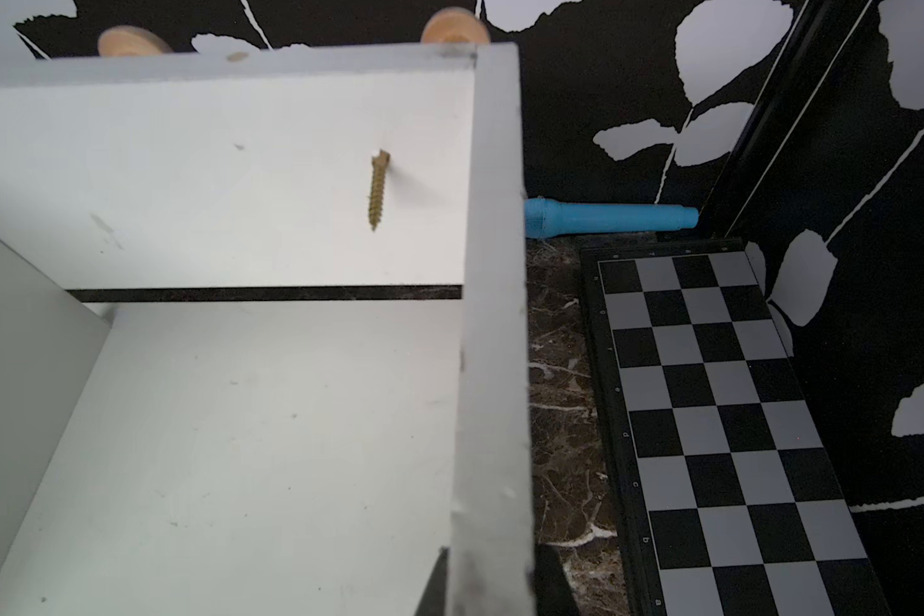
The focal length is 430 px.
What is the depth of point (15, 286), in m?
0.163
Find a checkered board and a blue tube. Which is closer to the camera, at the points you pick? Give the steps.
Checkered board: pixel (752, 583), depth ≈ 32.2 cm
Blue tube: pixel (553, 217), depth ≈ 50.8 cm
Comparison: 32.2 < 50.8
Closer: checkered board
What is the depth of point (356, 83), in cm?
11.5
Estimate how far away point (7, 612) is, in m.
0.152
